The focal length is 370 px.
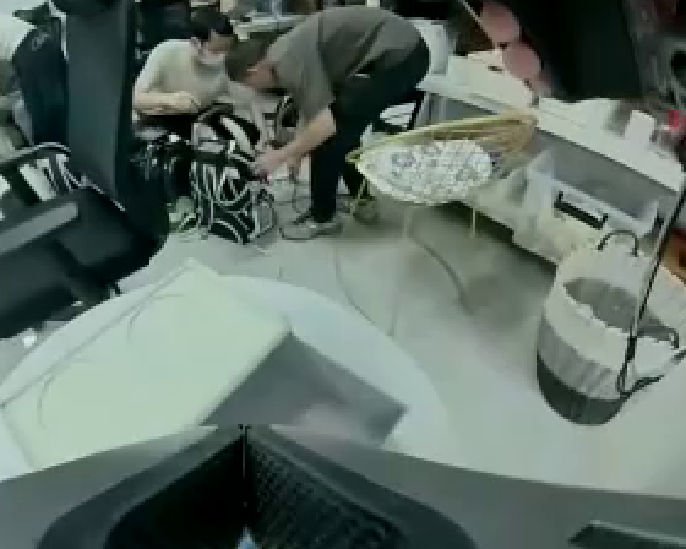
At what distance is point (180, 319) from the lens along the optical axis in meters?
0.310

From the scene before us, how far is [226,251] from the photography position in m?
1.462

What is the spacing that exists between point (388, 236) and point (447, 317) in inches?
17.93

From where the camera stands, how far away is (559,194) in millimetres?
1144

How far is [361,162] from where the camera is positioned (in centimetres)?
111.4

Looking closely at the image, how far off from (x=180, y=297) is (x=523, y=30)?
0.323 metres

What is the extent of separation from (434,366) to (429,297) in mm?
284

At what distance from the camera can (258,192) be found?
4.389 ft

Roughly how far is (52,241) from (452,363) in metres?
1.132

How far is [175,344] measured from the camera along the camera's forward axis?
291mm

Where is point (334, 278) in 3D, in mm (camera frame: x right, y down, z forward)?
(-30, 14, 1408)

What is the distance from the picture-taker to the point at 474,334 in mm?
1270

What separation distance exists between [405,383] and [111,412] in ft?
0.863

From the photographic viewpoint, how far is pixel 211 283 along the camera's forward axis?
345 mm

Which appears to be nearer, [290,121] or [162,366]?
[162,366]

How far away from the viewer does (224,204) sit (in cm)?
135.9

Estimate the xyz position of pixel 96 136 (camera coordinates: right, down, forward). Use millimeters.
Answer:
(-556, -324, 689)

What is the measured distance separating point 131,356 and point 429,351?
1051 mm

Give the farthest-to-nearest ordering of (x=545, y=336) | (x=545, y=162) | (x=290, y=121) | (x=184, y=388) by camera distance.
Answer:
(x=290, y=121) > (x=545, y=162) > (x=545, y=336) > (x=184, y=388)

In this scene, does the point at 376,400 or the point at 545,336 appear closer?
the point at 376,400

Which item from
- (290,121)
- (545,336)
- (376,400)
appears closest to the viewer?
(376,400)

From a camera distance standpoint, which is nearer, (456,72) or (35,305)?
(35,305)

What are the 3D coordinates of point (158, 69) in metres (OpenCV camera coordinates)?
(-0.794, -0.939, 1.376)
